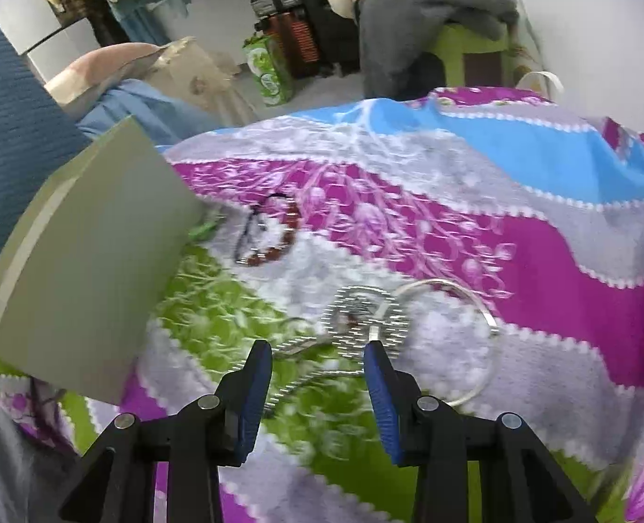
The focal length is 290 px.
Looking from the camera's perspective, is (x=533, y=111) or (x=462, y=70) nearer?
(x=533, y=111)

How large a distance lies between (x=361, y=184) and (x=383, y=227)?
0.036 m

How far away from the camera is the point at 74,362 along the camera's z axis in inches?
4.73

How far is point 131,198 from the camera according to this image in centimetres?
15.8

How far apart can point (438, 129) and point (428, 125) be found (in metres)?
0.021

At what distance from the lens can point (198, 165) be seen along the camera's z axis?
0.895ft

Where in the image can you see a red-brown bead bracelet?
[275, 242]

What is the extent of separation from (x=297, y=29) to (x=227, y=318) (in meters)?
1.540

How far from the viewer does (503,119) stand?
0.596ft

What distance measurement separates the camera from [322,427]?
119mm

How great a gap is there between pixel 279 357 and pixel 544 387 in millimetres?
136

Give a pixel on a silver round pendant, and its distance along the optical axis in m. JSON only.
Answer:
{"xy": [365, 319], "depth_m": 0.146}

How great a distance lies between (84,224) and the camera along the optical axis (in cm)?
12.7

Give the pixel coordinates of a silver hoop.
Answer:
(481,317)

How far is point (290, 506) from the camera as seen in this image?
0.325 feet

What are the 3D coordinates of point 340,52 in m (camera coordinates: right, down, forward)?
(0.097, -1.039, 1.159)

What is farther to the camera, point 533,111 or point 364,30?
point 364,30

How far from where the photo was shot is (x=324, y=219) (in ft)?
0.602

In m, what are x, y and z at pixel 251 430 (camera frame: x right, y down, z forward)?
(-0.021, 0.050, 0.073)

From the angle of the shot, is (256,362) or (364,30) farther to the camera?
(364,30)
